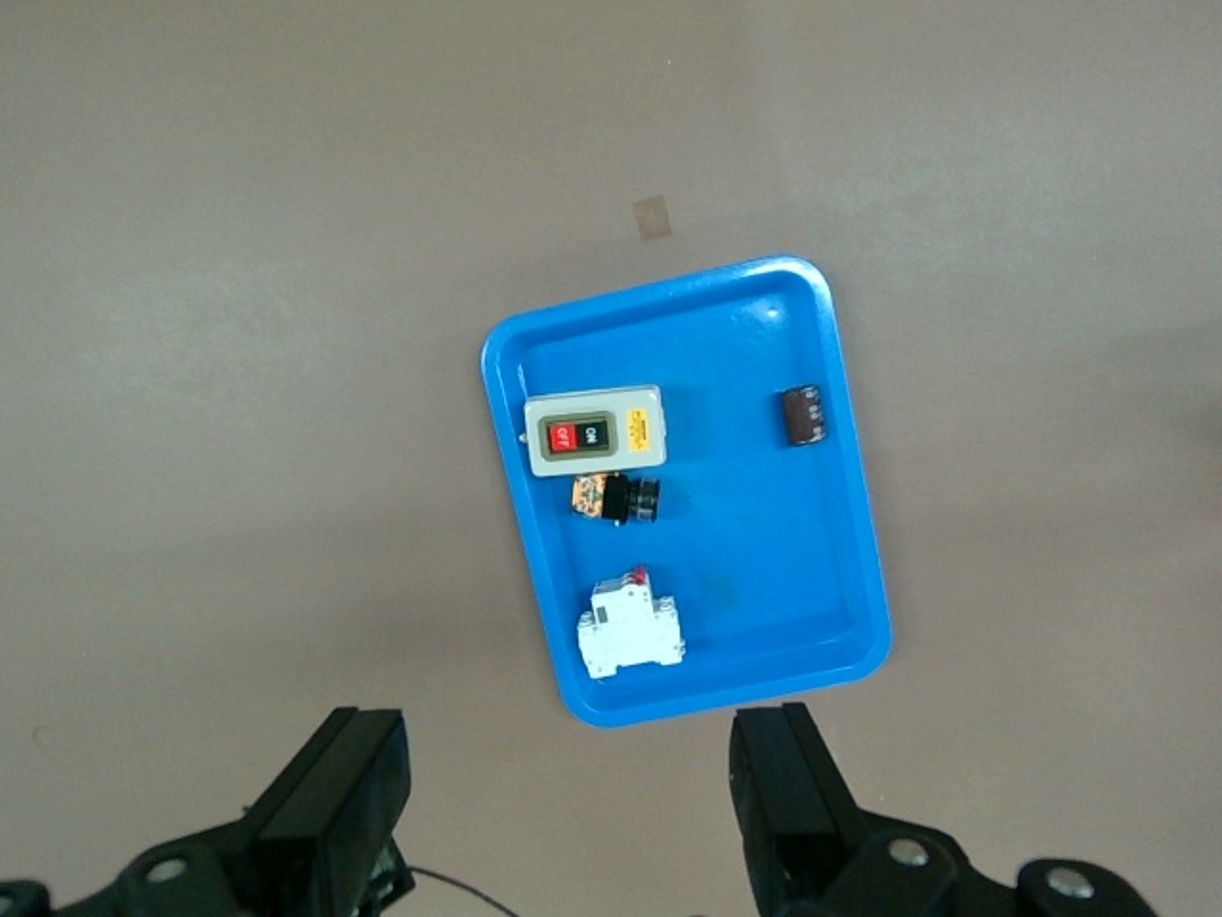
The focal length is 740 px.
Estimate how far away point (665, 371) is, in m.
0.579
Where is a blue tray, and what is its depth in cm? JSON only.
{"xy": [760, 545], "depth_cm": 59.7}
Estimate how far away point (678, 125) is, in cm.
55.2
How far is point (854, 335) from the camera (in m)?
0.570
